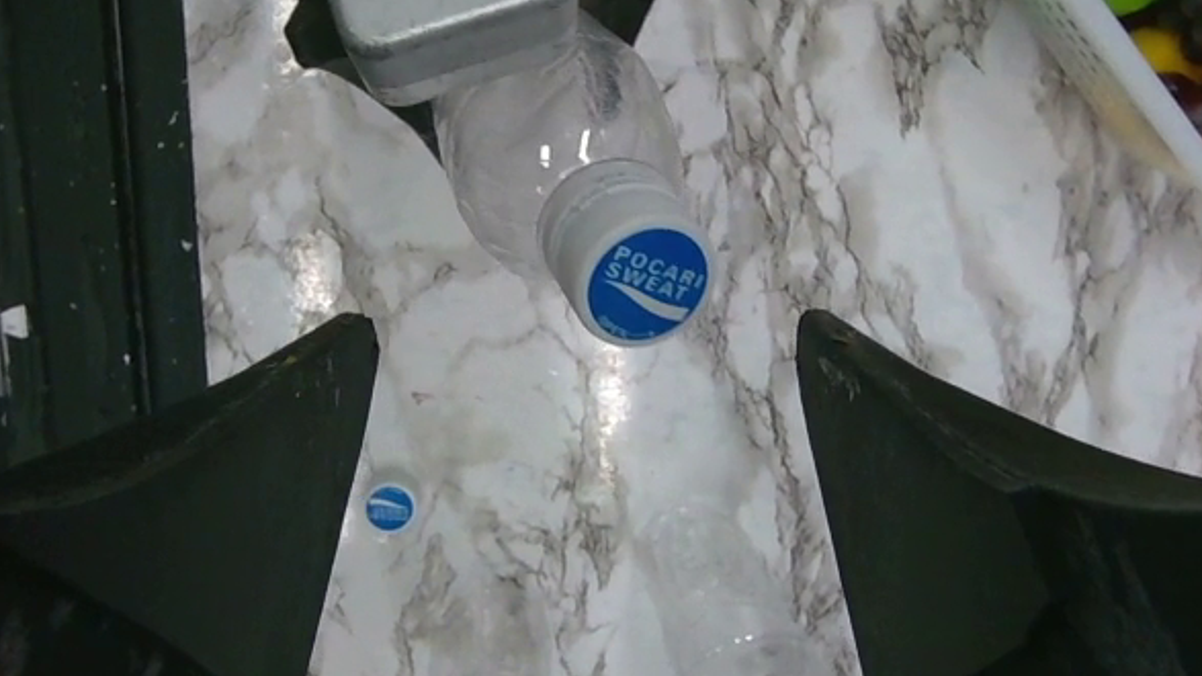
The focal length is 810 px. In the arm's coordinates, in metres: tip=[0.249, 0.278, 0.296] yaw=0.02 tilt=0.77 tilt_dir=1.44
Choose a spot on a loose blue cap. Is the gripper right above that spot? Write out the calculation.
Loose blue cap: pixel (390, 509)
Spot straight below the gripper: (581, 329)
Offset right in the picture ≈ -0.078 m
Offset up in the picture ≈ -0.157 m
Picture right, in the arm's axes = (cos(yaw), sin(yaw)) = (cos(0.02), sin(0.02)) = (1.000, 0.020)
Picture up, in the arm's axes = (-sin(yaw), cos(yaw)) = (-0.020, 1.000)
Move = offset right * picture right + offset up * picture up = -0.078 * (1.000, 0.020) + (-0.157) * (-0.020, 1.000) = (-0.075, -0.159) m
New position = tip + move = (0.249, 0.278) + (-0.075, -0.159) = (0.174, 0.119) m
Distance to move = sqrt((-0.075)^2 + (-0.159)^2) = 0.176 m
Lined up (within 0.02 m)? 0.176 >= 0.02, so no
